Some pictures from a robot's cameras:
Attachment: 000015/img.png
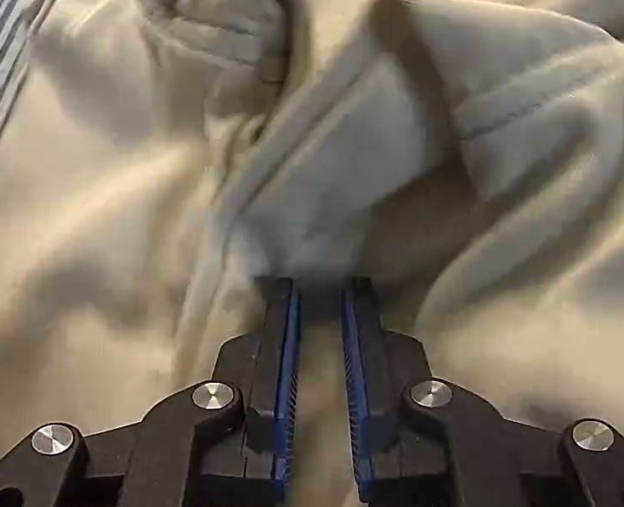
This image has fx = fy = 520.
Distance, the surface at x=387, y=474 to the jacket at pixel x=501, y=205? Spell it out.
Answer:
six centimetres
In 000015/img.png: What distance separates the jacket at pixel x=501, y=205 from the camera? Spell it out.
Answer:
ten centimetres
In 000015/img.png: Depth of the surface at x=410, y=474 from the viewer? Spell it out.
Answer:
seven centimetres
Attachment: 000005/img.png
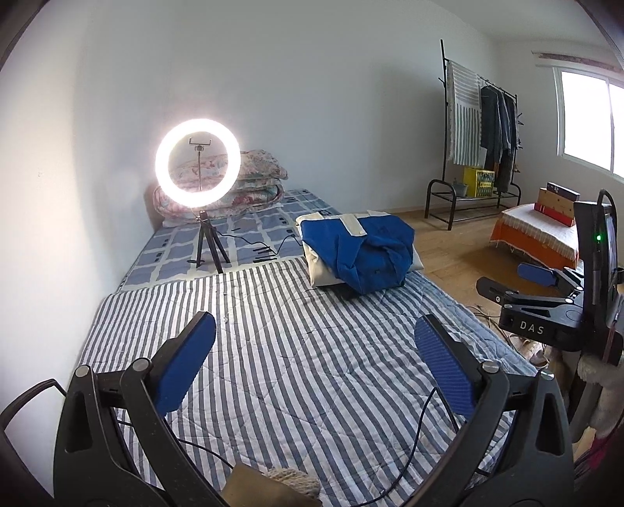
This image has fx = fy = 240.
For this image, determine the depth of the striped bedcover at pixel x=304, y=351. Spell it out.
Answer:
forty-four centimetres
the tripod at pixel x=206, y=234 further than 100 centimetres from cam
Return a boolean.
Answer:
false
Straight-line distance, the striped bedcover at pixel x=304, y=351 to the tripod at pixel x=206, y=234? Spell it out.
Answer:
forty-seven centimetres
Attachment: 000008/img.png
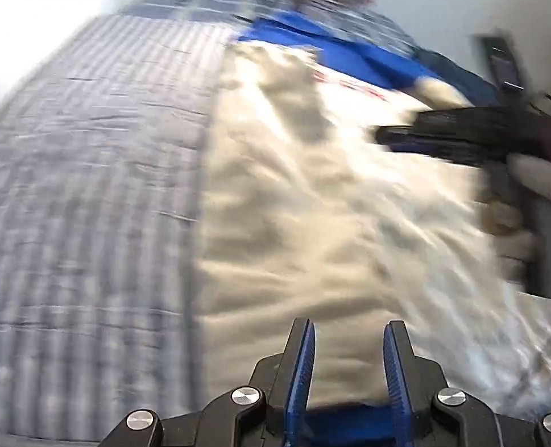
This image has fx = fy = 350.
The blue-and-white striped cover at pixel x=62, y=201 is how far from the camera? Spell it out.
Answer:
twenty-seven centimetres
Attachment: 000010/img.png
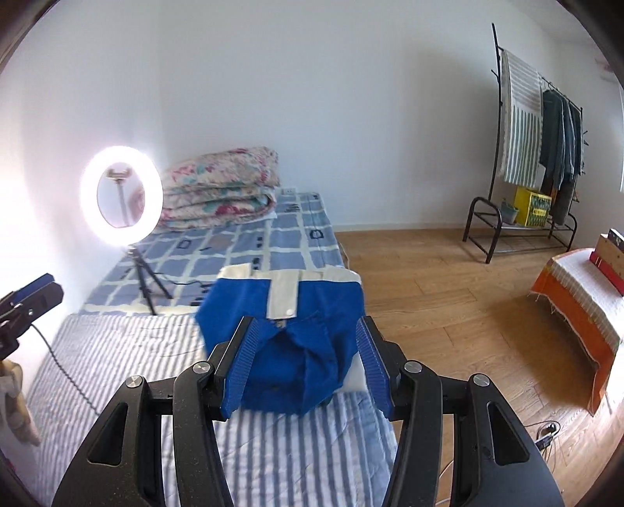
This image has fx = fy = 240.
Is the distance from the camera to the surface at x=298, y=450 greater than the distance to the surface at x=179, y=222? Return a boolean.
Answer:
false
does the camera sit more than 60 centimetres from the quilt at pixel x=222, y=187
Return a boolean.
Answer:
true
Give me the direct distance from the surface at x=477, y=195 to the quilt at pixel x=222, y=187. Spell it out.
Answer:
one hundred ninety-three centimetres
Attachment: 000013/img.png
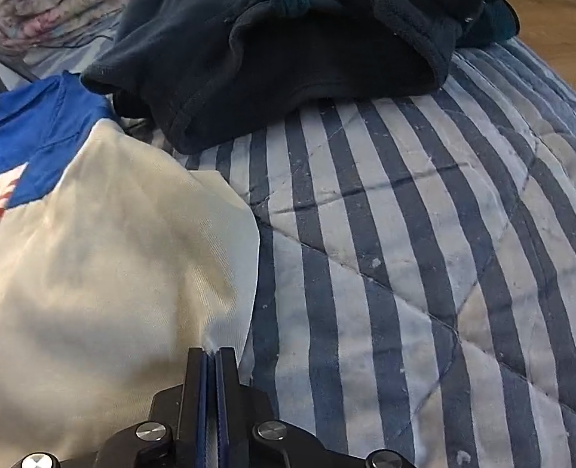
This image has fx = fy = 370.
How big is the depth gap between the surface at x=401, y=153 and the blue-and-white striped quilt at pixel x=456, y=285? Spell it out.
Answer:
four centimetres
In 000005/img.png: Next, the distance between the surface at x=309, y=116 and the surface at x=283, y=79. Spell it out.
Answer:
thirty-six centimetres
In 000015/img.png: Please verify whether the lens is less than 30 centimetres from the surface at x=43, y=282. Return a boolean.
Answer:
true
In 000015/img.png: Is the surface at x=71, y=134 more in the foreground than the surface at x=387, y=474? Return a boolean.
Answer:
false
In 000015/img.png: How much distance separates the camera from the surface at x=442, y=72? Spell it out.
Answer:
nine centimetres
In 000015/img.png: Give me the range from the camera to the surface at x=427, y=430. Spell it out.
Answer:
eight centimetres
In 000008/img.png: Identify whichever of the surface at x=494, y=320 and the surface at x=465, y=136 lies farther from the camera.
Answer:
the surface at x=494, y=320
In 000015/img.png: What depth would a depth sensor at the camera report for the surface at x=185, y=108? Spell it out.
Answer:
fourteen centimetres
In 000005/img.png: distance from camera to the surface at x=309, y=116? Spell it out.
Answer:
one hundred sixty-four centimetres
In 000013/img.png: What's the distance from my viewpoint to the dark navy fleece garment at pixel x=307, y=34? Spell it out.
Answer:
eighteen centimetres
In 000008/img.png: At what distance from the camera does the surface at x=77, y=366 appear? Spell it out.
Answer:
nineteen centimetres
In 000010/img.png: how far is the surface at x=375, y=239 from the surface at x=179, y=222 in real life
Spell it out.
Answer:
one hundred twenty-four centimetres
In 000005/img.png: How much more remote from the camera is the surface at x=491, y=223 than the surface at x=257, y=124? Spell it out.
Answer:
forty-one centimetres
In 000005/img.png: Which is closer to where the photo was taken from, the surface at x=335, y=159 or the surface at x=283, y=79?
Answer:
the surface at x=283, y=79
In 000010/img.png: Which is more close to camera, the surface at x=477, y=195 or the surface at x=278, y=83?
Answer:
the surface at x=278, y=83
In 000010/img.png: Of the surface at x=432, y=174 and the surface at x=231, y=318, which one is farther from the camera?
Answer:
the surface at x=432, y=174
